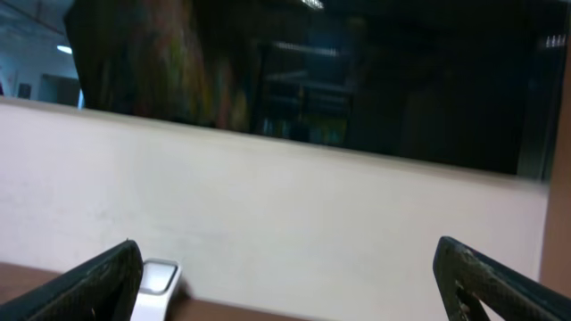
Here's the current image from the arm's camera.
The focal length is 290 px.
Prompt: Distance of point column 62, row 77 from the lens?
Response: 69.5 centimeters

Prompt: From the camera, how far is point column 229, row 122?
Response: 68.5 centimeters

Prompt: Checking: how far is point column 403, row 267 from my camera right now?
Response: 63.9 centimeters

